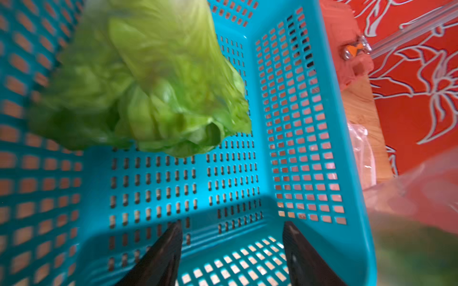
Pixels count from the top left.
Could you tell me how far to the left or right the teal basket near 89,206 is from the fingers? -> Left: 11.2 cm.
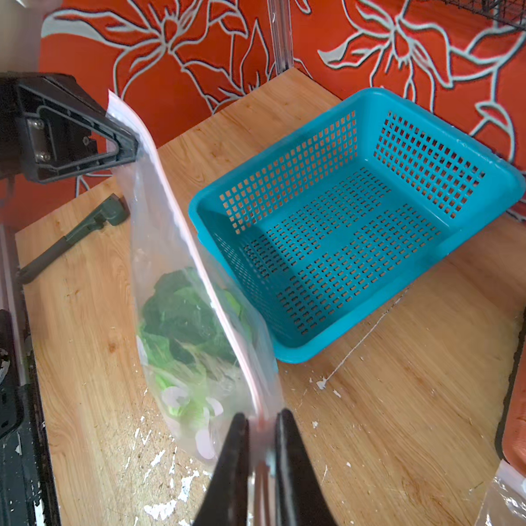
Could you tell me how far to the left or right the teal basket near 327,223 is from the fingers? -> Right: 10.0 cm.
